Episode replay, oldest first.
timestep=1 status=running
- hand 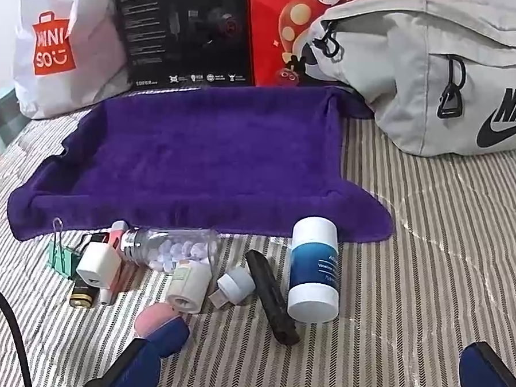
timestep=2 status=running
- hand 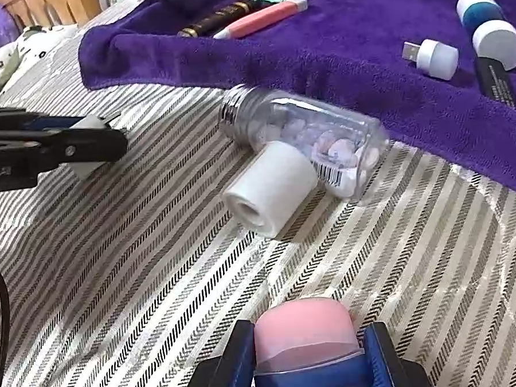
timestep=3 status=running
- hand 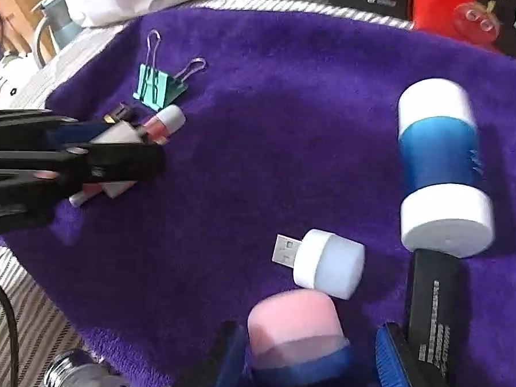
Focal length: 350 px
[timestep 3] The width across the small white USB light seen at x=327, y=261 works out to 22 millimeters.
